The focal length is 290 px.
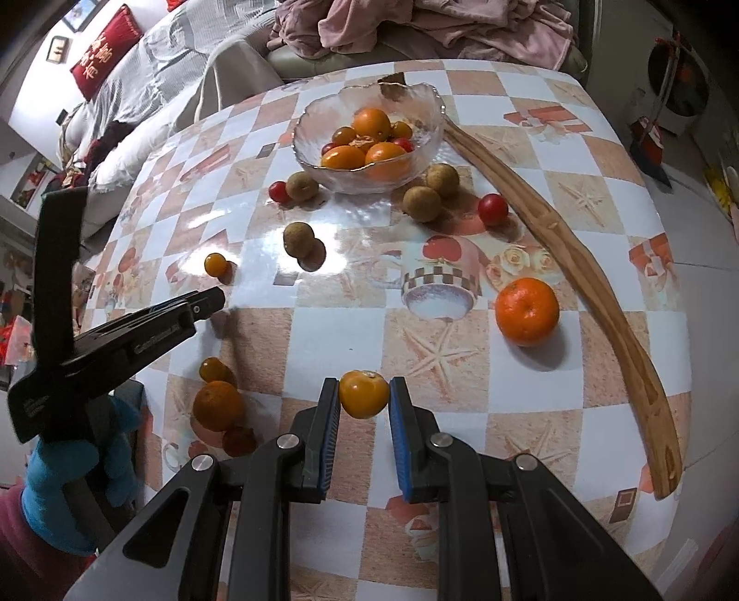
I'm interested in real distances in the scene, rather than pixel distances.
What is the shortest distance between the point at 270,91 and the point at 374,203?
0.320m

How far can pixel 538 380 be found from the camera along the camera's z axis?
144 millimetres

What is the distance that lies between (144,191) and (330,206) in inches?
16.24

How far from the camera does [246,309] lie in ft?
0.696

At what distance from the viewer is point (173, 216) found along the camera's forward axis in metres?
0.292

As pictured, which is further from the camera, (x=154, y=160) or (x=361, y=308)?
(x=154, y=160)

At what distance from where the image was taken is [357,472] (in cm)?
15.6

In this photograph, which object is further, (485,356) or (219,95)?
(219,95)

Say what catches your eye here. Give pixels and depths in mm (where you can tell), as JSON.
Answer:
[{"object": "glass bowl", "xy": [319, 116]}, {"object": "tangerine", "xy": [527, 311], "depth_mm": 131}, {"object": "small yellow-orange tomato", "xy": [364, 394], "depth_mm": 108}, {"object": "long wooden shoehorn", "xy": [578, 273], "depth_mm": 144}]

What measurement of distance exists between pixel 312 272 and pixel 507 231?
0.476 feet

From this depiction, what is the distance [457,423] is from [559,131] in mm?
285

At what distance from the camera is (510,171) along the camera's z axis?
7.05 inches

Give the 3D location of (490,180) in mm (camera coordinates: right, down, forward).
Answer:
(99, -105, 187)

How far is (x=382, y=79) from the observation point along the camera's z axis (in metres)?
0.227

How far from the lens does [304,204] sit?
0.230 m

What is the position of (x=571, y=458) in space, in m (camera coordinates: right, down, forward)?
(0.128, 0.088, 0.122)

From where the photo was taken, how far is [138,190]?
1.221 ft
